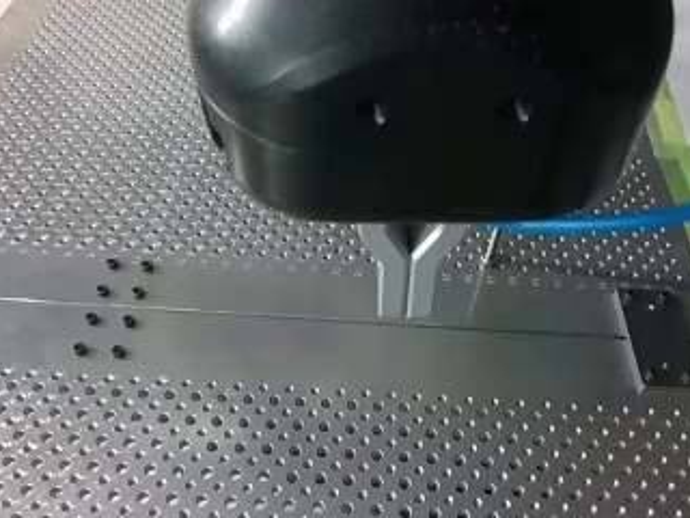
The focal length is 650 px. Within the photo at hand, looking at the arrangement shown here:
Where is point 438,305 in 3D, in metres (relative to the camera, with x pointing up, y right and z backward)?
(-0.040, 0.082, -0.568)

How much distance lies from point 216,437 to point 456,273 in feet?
0.834

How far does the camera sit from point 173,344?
53.2cm

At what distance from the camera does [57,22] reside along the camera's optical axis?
84.6 centimetres

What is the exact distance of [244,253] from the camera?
1.969 feet

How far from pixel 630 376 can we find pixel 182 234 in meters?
0.410

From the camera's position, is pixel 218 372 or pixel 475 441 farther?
pixel 218 372

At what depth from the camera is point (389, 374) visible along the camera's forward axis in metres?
0.520

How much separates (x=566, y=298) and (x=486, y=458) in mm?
176

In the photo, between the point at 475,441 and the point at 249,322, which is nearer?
the point at 475,441

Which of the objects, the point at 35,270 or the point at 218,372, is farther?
the point at 35,270

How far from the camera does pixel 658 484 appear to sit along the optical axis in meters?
0.464

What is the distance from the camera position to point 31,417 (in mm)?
486

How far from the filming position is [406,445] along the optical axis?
1.573ft

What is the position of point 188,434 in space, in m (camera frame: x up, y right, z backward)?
(-0.129, -0.115, -0.481)

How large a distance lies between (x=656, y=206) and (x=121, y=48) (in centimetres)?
63.7

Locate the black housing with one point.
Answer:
(430, 111)

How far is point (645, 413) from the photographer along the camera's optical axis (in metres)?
0.503
